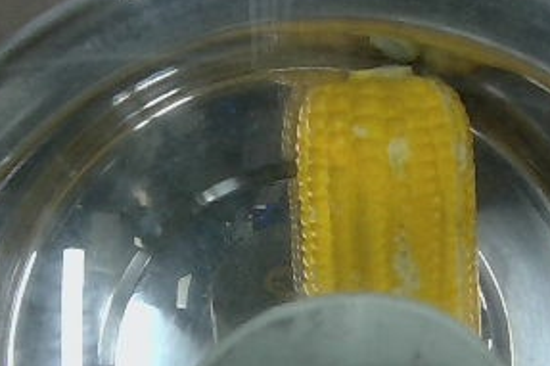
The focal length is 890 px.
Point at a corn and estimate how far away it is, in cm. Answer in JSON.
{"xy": [380, 135], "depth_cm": 22.5}
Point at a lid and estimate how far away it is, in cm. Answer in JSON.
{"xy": [25, 211], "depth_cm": 20.3}
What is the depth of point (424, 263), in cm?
23.2
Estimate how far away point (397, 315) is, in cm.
15.6
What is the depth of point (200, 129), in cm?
21.9
